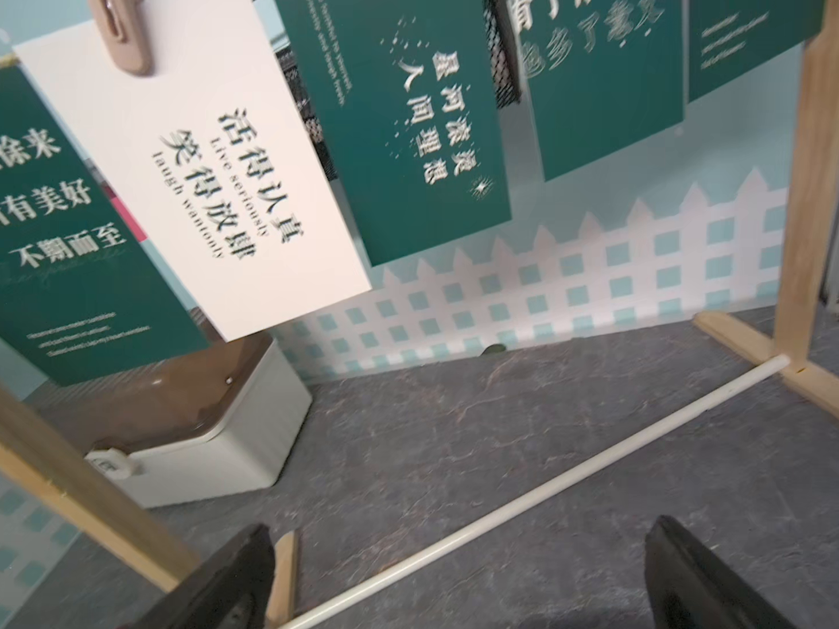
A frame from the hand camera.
In camera coordinates, the white rod has a depth of 413mm.
Measured left/right from the fingertips, the white rod sits 153mm to the right.
